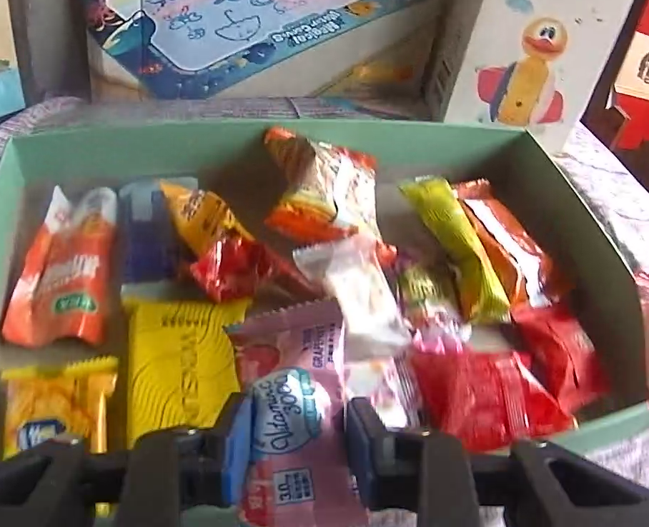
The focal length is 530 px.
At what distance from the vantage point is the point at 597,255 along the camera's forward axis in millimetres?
331

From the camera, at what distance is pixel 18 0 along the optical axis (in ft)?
1.106

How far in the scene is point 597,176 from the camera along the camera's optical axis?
1.633ft

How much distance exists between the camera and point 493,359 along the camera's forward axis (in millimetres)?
269

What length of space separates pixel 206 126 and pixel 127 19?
0.145 metres

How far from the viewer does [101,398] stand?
0.226 meters

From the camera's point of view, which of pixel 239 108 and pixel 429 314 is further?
pixel 239 108

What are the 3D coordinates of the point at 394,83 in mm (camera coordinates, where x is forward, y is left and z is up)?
(493, -68, 175)

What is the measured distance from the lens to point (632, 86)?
0.820m

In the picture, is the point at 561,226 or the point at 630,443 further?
the point at 561,226

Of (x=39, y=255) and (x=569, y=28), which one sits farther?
(x=569, y=28)

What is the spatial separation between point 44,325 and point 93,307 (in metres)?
0.030

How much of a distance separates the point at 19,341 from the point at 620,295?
0.363 m

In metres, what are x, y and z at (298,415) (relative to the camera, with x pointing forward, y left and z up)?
(0.136, 0.007, -0.040)

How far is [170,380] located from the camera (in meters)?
0.239

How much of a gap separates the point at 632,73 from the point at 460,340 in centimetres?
79.3

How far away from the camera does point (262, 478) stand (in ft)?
0.431
